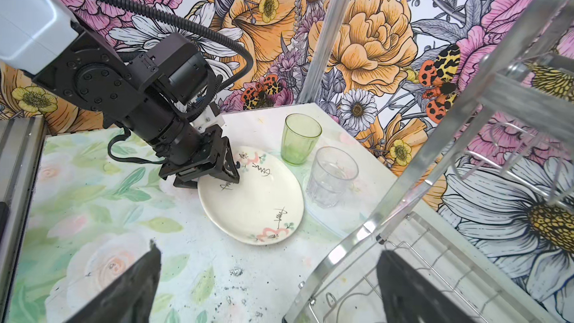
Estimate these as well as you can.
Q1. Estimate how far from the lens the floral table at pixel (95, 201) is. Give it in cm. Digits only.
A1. 35.8

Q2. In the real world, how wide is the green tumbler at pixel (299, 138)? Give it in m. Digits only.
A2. 0.074

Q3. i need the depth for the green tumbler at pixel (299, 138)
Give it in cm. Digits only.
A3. 45.7

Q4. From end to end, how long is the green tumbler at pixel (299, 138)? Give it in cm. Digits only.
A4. 11.0

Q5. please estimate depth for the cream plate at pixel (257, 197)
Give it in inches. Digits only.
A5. 16.7

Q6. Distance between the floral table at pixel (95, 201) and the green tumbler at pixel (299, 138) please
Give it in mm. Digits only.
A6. 368

